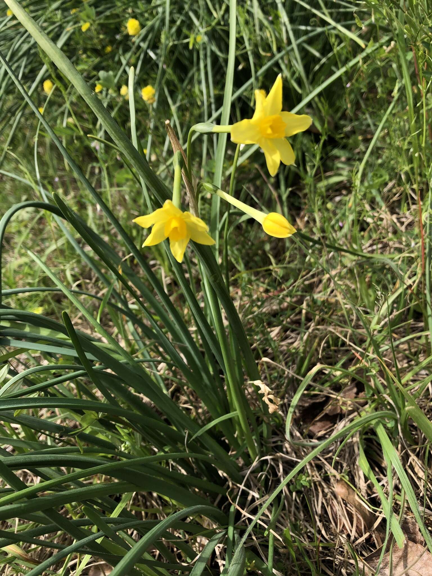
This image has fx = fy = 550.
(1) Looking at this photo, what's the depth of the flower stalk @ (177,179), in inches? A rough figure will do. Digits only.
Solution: 9
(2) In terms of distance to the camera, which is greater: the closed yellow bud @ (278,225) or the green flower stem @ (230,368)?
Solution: green flower stem
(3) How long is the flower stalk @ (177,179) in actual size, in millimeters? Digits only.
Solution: 22
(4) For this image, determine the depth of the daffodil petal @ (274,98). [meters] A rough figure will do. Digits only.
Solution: 0.21
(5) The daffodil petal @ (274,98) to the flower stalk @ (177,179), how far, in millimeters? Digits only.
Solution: 49
